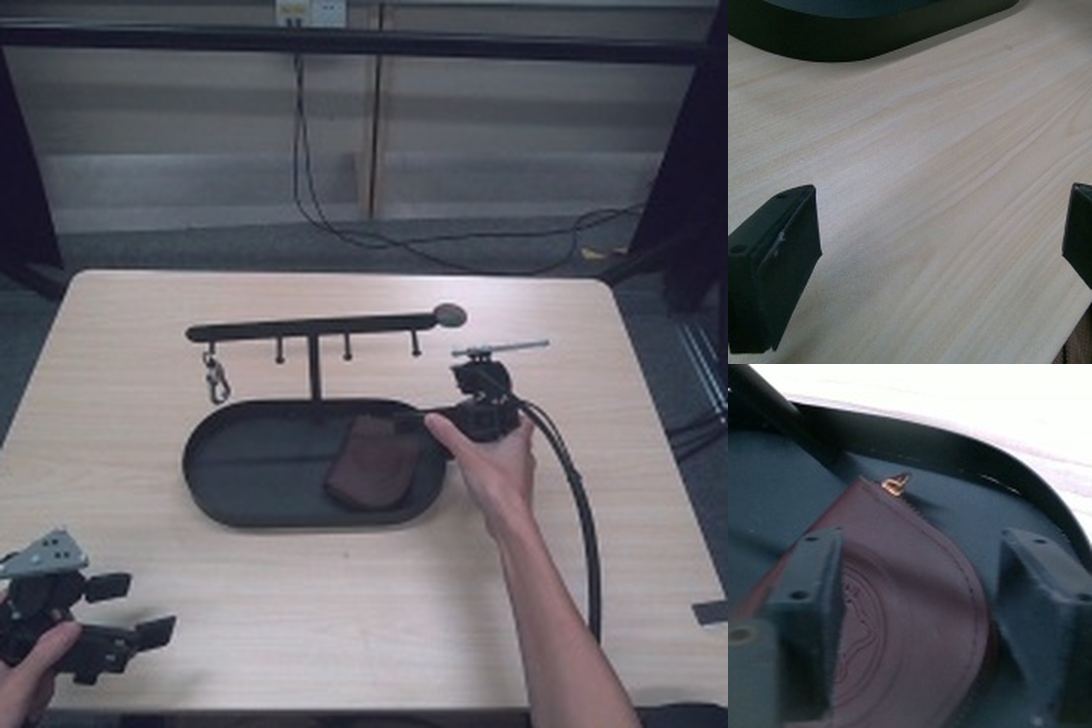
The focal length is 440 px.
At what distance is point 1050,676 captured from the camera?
0.270 ft

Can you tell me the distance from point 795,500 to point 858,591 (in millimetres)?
88

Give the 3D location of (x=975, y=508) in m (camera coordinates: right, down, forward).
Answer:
(0.025, -0.015, 0.173)

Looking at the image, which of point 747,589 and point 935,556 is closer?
point 935,556

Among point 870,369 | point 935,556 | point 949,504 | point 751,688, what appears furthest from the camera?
point 870,369

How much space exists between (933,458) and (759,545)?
0.095 meters

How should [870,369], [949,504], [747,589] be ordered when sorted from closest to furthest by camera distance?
[949,504]
[747,589]
[870,369]

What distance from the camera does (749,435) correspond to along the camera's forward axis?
24.7 cm

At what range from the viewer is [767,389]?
0.557ft

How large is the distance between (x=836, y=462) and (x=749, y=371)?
6.1cm

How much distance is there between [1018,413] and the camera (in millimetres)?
186

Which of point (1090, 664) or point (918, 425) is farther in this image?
point (918, 425)

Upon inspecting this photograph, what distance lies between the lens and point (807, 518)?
20.6 cm

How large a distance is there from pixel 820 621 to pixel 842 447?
5.75 inches

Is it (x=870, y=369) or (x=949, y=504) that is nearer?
(x=949, y=504)

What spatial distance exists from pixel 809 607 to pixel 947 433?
0.338 ft

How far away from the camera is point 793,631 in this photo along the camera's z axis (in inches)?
2.99

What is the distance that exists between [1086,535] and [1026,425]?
54 millimetres

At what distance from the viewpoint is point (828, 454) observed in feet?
0.673

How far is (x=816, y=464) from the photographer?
21.7 cm

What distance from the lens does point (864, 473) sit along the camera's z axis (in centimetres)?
20.1

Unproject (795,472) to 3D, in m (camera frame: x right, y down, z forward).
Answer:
(-0.058, -0.038, 0.220)

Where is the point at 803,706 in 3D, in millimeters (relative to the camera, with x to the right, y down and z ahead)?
(-20, 30, 80)
